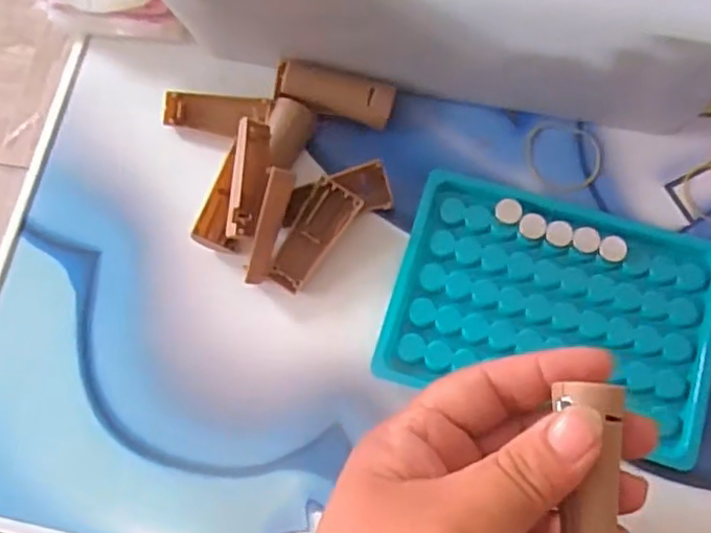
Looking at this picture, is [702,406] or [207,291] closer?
[702,406]

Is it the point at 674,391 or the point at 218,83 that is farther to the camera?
the point at 218,83

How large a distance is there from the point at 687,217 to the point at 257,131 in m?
0.190

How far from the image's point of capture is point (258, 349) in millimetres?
295

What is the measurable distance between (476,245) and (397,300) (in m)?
0.042

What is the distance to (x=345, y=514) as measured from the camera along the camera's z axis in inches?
7.96

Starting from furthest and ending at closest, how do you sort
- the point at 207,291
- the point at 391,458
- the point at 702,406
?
1. the point at 207,291
2. the point at 702,406
3. the point at 391,458

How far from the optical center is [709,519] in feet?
0.879

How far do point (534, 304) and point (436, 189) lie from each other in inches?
2.55

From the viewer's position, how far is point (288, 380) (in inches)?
11.44

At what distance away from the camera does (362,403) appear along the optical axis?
28.1 centimetres

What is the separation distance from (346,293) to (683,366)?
0.466ft

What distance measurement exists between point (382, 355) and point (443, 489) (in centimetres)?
9.2

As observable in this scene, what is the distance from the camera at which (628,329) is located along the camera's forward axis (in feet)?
0.918

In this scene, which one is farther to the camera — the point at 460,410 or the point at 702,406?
the point at 702,406

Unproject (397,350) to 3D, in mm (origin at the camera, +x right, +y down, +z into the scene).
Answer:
(18, 35, 285)

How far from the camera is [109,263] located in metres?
0.309

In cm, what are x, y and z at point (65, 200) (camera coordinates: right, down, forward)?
(-13.2, -3.0, 32.0)

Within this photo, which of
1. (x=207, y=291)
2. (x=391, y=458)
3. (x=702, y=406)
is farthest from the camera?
(x=207, y=291)

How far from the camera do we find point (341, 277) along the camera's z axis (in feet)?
0.977

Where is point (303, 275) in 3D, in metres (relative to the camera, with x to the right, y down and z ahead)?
(-0.022, 0.004, 0.294)

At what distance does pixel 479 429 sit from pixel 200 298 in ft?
0.457

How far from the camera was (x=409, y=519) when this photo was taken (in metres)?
0.190
